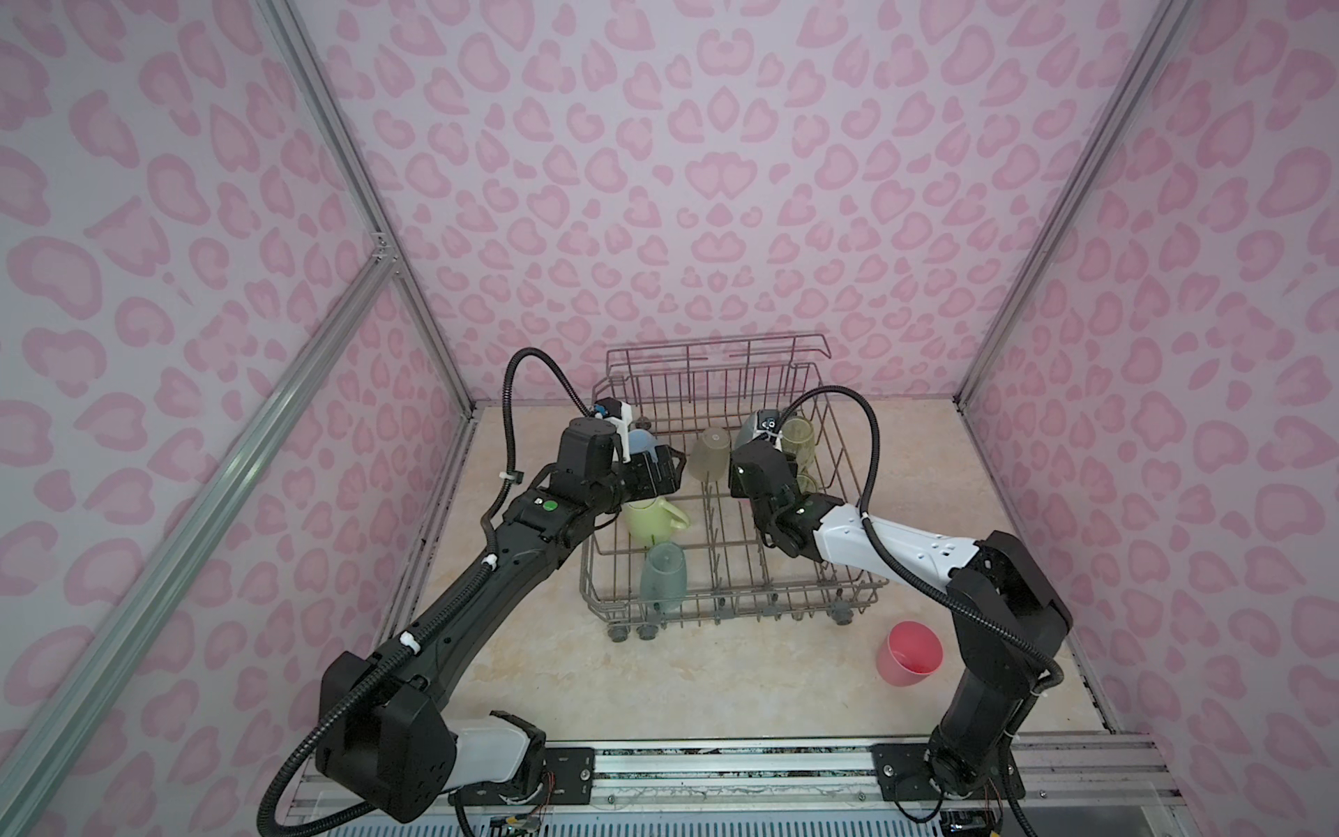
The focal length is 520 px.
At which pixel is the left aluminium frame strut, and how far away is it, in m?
(183, 556), 0.542 m
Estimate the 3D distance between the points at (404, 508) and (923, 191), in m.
1.123
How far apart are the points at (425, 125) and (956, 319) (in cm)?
104.5
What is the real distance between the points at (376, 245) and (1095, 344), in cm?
125.1
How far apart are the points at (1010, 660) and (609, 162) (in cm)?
88.3
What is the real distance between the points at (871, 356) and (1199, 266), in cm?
54.6
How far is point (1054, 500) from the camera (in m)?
0.990
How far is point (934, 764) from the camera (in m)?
0.666
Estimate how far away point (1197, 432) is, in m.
0.717
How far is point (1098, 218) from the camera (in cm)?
86.3
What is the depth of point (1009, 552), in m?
0.495
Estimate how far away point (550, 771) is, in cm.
74.7
